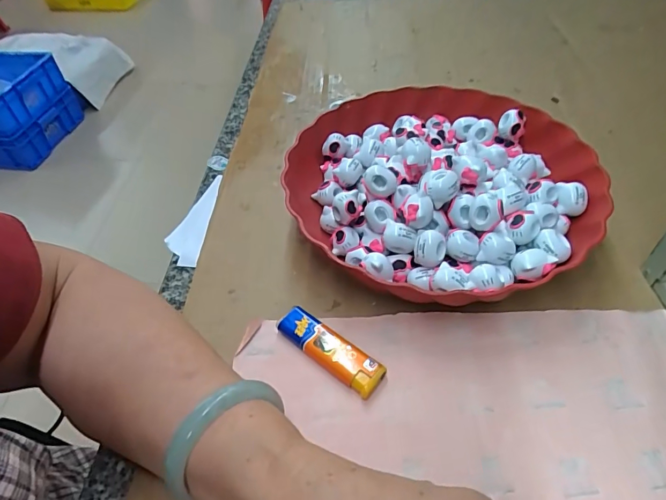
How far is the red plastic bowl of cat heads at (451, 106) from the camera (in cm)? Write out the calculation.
Edges: (285, 199), (614, 201)
True size: about 27.1 cm
Apparent size = sqrt((614 - 285)^2 + (201 - 199)^2) = 329 px
Focal length: about 430 px
Distance = focal length * true size / apparent size = 430 * 27.1 / 329 = 35.4 cm
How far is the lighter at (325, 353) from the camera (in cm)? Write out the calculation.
Edges: (285, 314), (377, 386)
True size: about 7.7 cm
Apparent size = sqrt((377 - 285)^2 + (386 - 314)^2) = 117 px
Distance = focal length * true size / apparent size = 430 * 7.7 / 117 = 28.3 cm
